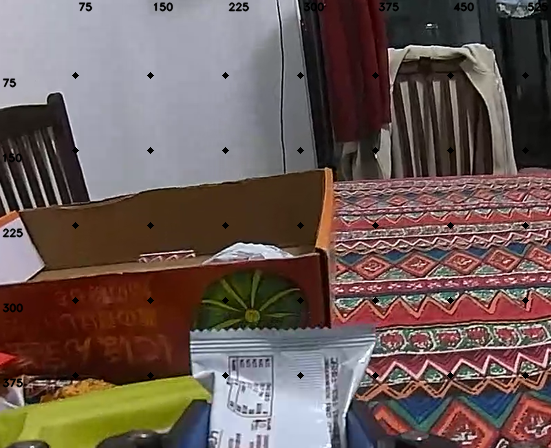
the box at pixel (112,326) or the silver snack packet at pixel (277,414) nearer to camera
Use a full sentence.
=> Between the box at pixel (112,326) and the silver snack packet at pixel (277,414), the one that comes first in depth is the silver snack packet.
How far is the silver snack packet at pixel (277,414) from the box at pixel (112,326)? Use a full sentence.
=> A string stretched from the silver snack packet at pixel (277,414) to the box at pixel (112,326) would measure 6.0 in.
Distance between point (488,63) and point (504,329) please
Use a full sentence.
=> The direct distance between point (488,63) and point (504,329) works out to 57.4 in.
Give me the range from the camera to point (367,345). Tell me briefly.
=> The z-distance from the camera to point (367,345) is 6.0 in.
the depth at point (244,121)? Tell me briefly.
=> Along the camera's viewing axis, point (244,121) is 78.0 in out.
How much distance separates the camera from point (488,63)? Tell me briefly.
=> The camera is separated from point (488,63) by 58.9 in.
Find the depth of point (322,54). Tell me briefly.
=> Measured from the camera, point (322,54) is 62.7 in away.
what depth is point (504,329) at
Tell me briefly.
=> Along the camera's viewing axis, point (504,329) is 11.0 in out.
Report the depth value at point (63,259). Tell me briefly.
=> In camera coordinates, point (63,259) has a depth of 19.8 in.
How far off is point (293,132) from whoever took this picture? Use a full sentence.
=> Relative to the camera, point (293,132) sits at a depth of 78.3 in.
